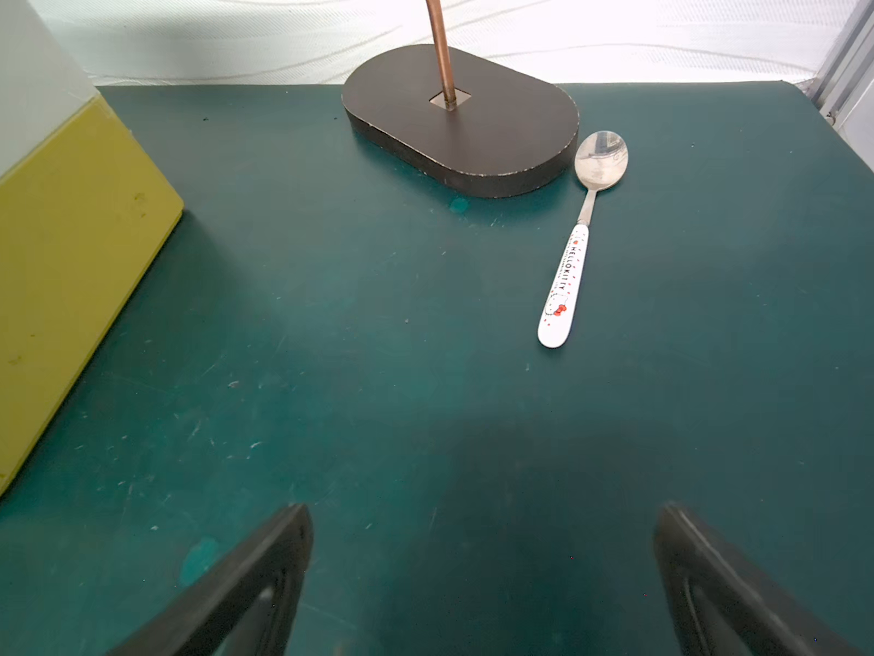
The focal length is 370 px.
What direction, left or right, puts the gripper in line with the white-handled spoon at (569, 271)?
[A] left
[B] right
B
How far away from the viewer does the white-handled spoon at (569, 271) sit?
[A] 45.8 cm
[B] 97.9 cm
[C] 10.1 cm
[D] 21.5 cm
D
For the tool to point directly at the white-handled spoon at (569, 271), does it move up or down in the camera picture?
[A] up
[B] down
A
